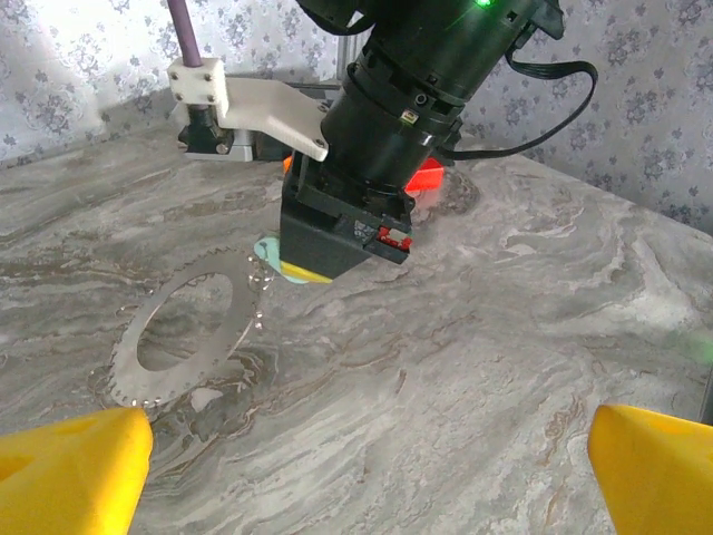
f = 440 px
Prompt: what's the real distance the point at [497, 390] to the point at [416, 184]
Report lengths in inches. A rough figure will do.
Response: about 12 inches

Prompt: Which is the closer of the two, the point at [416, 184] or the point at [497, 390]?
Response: the point at [497, 390]

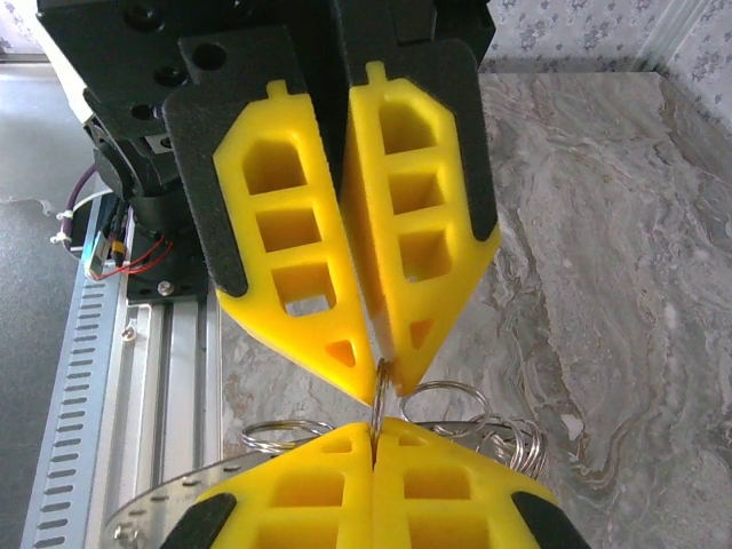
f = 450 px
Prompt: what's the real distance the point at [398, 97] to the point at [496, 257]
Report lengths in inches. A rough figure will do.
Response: about 16 inches

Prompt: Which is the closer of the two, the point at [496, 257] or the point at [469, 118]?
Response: the point at [469, 118]

